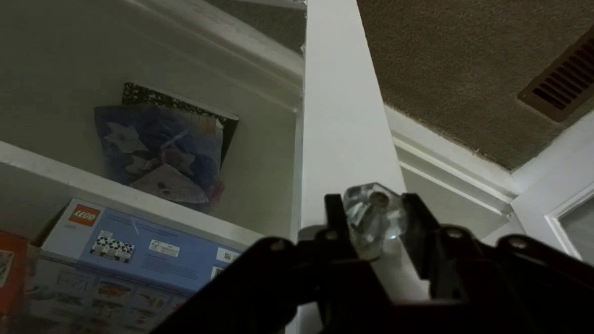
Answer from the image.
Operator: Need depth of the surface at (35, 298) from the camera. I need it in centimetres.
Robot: 37.4
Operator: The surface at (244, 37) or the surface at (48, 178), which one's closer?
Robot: surface at (48, 178)
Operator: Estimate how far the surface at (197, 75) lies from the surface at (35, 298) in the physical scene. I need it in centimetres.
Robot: 38.0
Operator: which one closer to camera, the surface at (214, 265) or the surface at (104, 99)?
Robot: surface at (214, 265)
